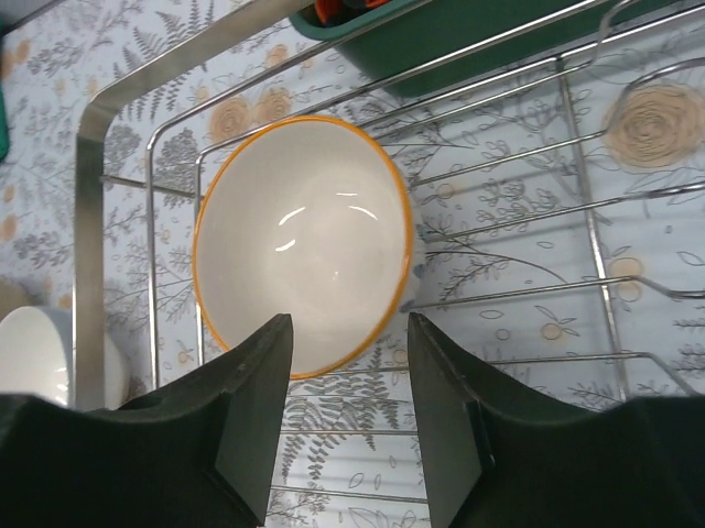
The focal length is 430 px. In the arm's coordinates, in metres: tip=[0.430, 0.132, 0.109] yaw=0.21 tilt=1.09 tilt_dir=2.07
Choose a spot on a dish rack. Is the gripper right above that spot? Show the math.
Dish rack: pixel (256, 15)
Spot straight below the gripper: (434, 327)
Offset right in the picture ≈ -0.029 m
Offset up in the picture ≈ 0.117 m
Picture right, in the arm's axes = (cos(yaw), sin(yaw)) = (cos(0.21), sin(0.21)) = (0.978, 0.208)
Picture up, in the arm's axes = (-sin(yaw), cos(yaw)) = (-0.208, 0.978)
Move = offset right × picture right + offset up × picture up = -0.029 × (0.978, 0.208) + 0.117 × (-0.208, 0.978) = (-0.053, 0.108) m
New position = tip + move = (0.430, 0.132) + (-0.053, 0.108) = (0.377, 0.240) m
Distance to move = √((-0.053)² + 0.108²) = 0.120 m
Lined up (within 0.02 m)? 0.120 ≥ 0.02, so no
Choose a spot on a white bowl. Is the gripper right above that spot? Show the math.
White bowl: pixel (306, 235)
Spot straight below the gripper: (434, 327)
Offset right in the picture ≈ -0.043 m
Offset up in the picture ≈ 0.043 m
Picture right, in the arm's axes = (cos(yaw), sin(yaw)) = (cos(0.21), sin(0.21)) = (0.978, 0.208)
Picture up, in the arm's axes = (-sin(yaw), cos(yaw)) = (-0.208, 0.978)
Move = offset right × picture right + offset up × picture up = -0.043 × (0.978, 0.208) + 0.043 × (-0.208, 0.978) = (-0.051, 0.033) m
New position = tip + move = (0.430, 0.132) + (-0.051, 0.033) = (0.379, 0.165) m
Distance to move = √((-0.051)² + 0.033²) = 0.061 m
Lined up (within 0.02 m)? 0.061 ≥ 0.02, so no
